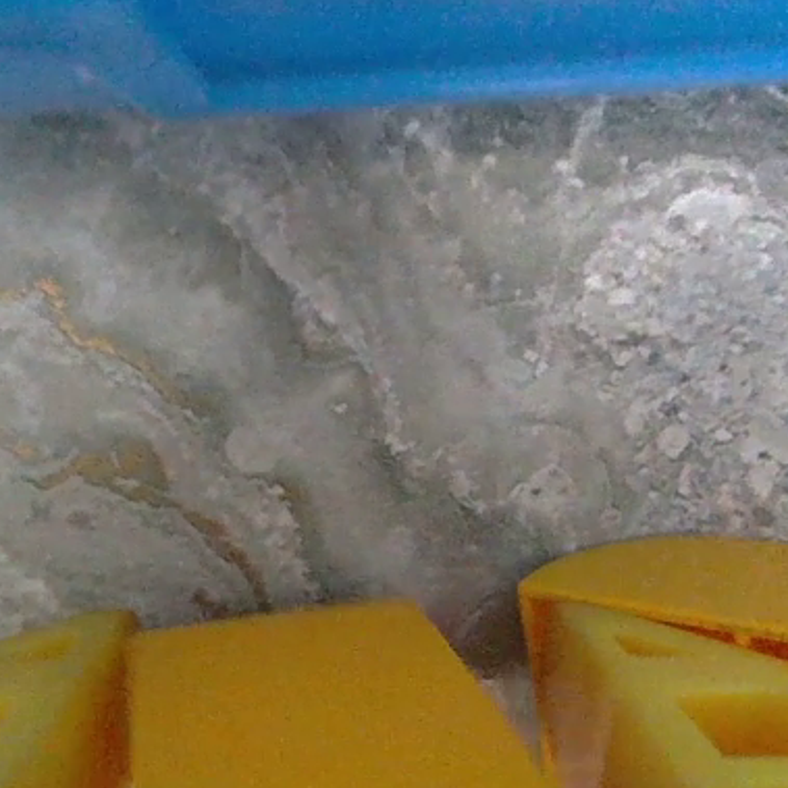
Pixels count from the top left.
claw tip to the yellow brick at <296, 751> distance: 26 mm
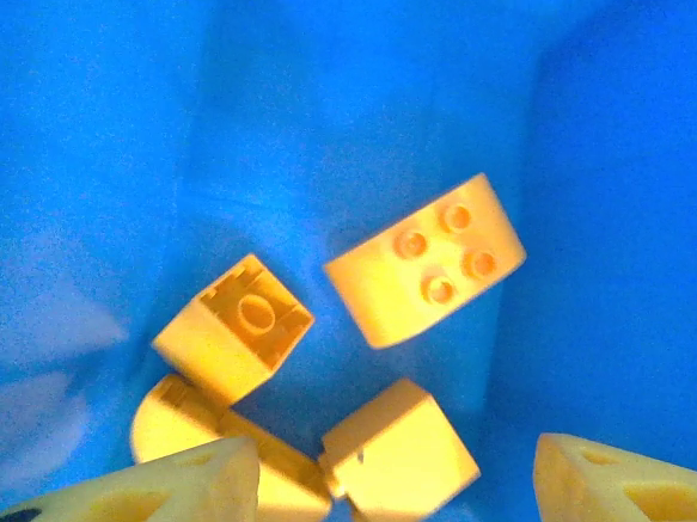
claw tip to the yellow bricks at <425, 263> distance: 64 mm
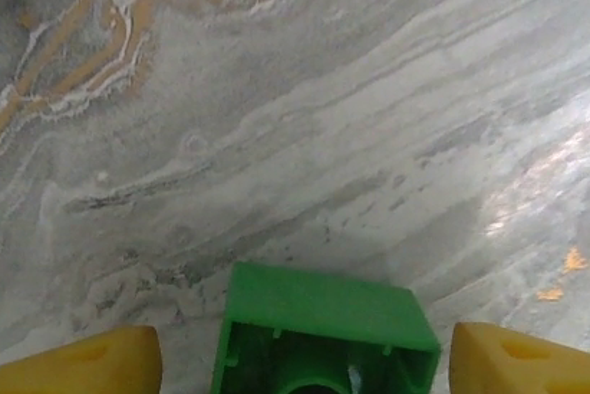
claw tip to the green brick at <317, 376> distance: 10 mm
